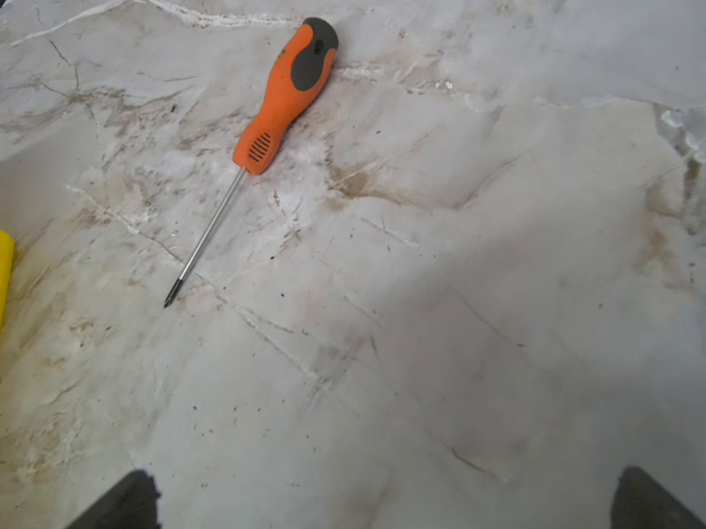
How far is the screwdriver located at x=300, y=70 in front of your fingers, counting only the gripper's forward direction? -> 18.2 centimetres
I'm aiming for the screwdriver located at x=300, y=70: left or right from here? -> left
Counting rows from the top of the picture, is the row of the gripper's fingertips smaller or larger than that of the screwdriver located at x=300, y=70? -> larger
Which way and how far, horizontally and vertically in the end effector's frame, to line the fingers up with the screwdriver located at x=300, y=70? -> 4.6 centimetres left, 4.9 centimetres up
